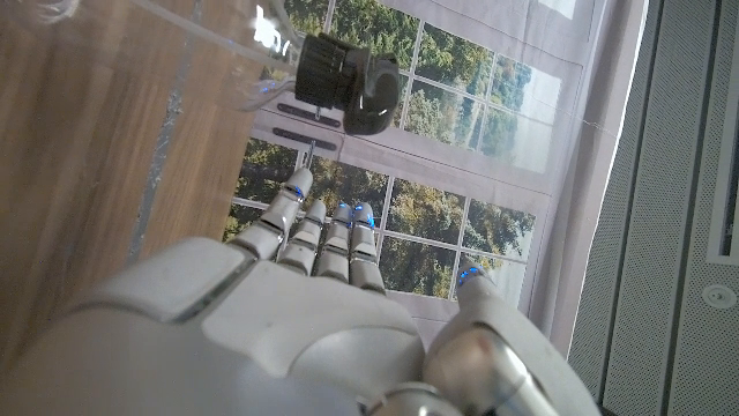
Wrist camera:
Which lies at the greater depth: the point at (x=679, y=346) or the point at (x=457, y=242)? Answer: the point at (x=679, y=346)
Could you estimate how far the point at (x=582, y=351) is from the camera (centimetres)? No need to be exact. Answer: 116 centimeters
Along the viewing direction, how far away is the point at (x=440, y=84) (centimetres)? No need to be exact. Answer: 59 centimeters
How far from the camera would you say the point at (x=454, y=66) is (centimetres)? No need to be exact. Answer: 59 centimeters
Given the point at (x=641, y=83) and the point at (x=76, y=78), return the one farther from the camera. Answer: the point at (x=641, y=83)
